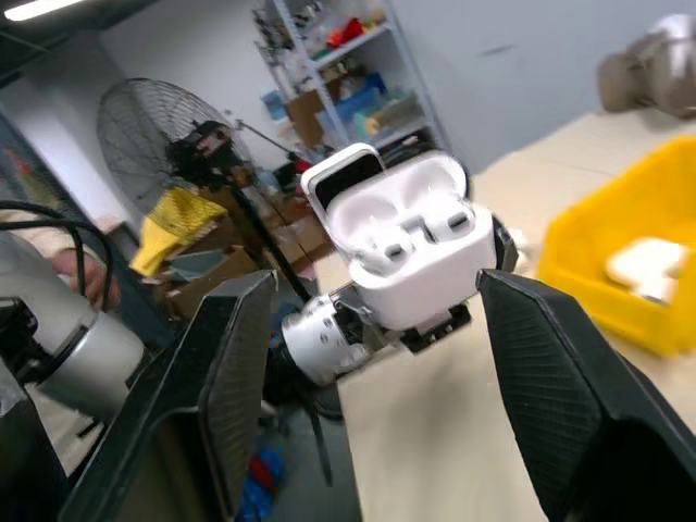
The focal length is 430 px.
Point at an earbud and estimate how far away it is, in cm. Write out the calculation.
Location: (385, 250)
Edges: (370, 270), (403, 228)
Size in the image = √((403 − 370)² + (270 − 228)²) = 53 px
True size ≈ 2.4 cm
Depth = focal length × true size / size in the image = 430 × 2.4 / 53 = 19.5 cm
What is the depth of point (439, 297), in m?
0.183
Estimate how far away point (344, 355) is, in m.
0.305
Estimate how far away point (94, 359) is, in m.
0.277
